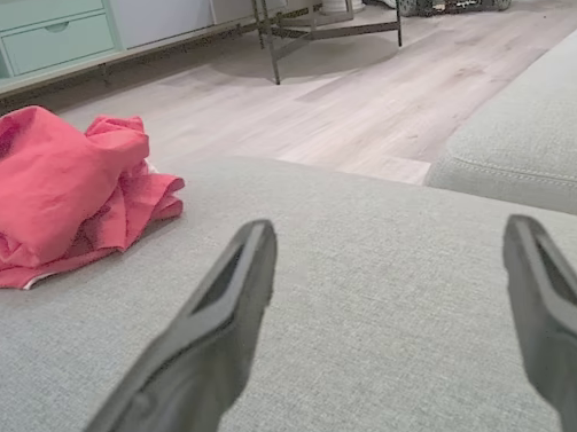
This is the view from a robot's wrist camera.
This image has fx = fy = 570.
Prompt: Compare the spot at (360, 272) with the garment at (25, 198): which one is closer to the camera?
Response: The spot at (360, 272)

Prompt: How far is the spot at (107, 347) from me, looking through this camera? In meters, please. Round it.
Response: About 0.36 meters

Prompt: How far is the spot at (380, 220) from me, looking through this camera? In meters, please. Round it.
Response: About 0.45 meters

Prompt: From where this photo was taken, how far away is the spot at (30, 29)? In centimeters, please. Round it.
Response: About 211 centimeters

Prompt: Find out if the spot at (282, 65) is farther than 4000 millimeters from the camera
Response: No

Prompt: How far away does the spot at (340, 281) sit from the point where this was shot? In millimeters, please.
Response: About 374 millimeters

